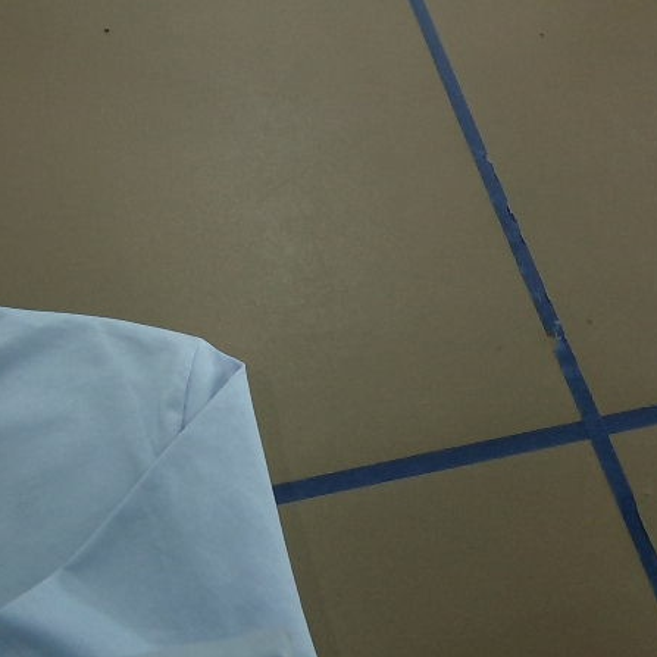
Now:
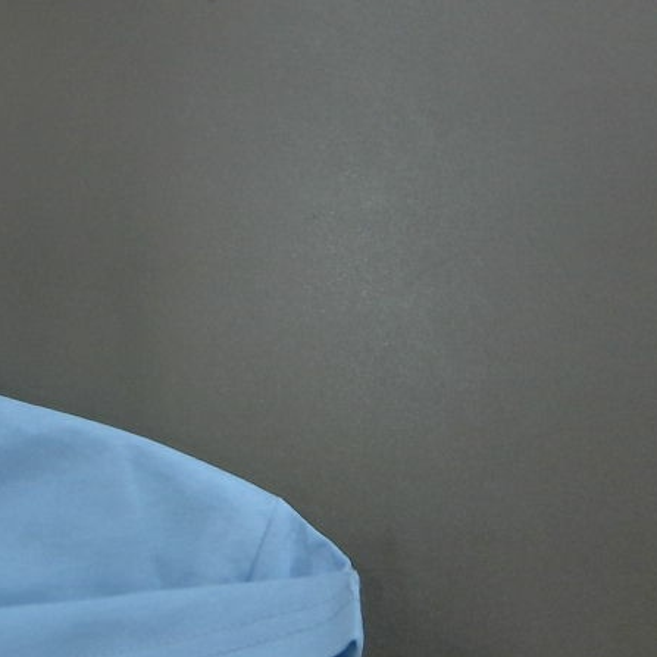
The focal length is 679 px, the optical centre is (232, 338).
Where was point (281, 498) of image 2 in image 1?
[199, 337]
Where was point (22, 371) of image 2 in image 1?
[23, 291]
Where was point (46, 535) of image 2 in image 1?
[59, 382]
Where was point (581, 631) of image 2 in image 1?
[385, 379]
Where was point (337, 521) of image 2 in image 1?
[237, 345]
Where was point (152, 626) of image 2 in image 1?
[135, 419]
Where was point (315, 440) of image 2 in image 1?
[217, 302]
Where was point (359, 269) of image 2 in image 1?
[230, 197]
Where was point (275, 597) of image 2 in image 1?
[206, 389]
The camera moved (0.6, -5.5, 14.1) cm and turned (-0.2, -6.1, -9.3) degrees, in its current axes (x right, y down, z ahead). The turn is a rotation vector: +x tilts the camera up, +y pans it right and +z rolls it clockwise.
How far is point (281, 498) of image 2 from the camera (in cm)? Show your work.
Same point in image 1: (199, 337)
Lens distortion: small
With the camera's turn undone = (199, 337) rotated by (0.2, 6.1, 9.3) degrees = (272, 335)
Disparity in y = 335 - 498 = -163 px
Pixels from centre = 335 - 338 = -3 px
Depth = (focal length * move down - pixels from centre * move ahead) / disparity = (679 * (-5.5) - (-3) * 14.1) / (-163) = (-3734.5 - (-42.3)) / (-163) = -3692.2 / (-163) = 22.7 cm
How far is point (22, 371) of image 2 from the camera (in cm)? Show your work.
Same point in image 1: (23, 291)
Lens distortion: small
With the camera's turn undone = (23, 291) rotated by (0.2, 6.1, 9.3) degrees = (110, 263)
Disparity in y = 263 - 371 = -108 px
Pixels from centre = 263 - 338 = -75 px
Depth = (focal length * move down - pixels from centre * move ahead) / disparity = (679 * (-5.5) - (-75) * 14.1) / (-108) = (-3734.5 - (-1057.5)) / (-108) = -2677 / (-108) = 24.8 cm
